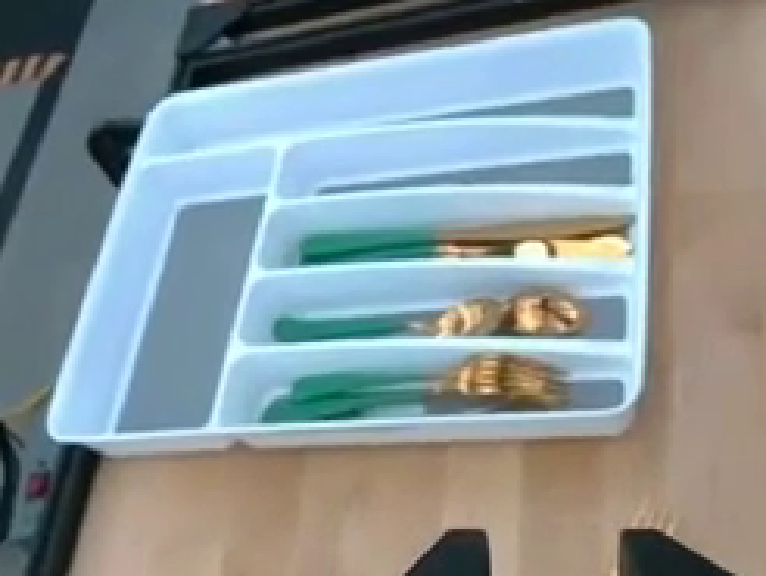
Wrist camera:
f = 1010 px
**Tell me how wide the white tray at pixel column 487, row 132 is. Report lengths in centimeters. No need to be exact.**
38 centimeters

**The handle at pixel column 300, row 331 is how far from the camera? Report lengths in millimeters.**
677 millimeters

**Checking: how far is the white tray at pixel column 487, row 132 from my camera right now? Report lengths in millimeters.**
701 millimeters

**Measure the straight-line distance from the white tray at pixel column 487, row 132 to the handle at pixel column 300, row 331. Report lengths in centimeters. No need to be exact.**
19 centimeters

